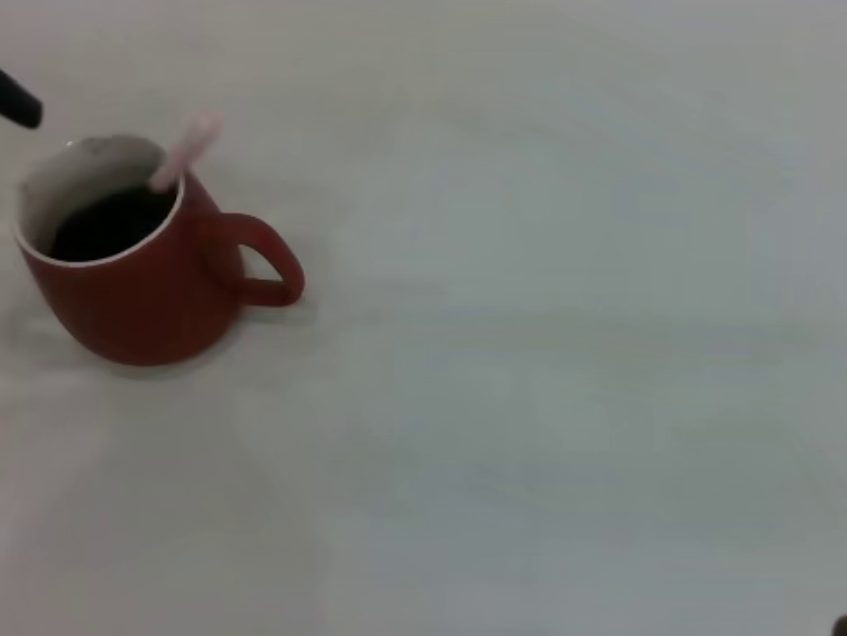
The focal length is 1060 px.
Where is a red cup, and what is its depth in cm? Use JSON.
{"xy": [152, 303], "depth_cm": 52.8}
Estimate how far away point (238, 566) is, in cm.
51.4
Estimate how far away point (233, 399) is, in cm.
56.1
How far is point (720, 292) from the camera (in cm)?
59.6
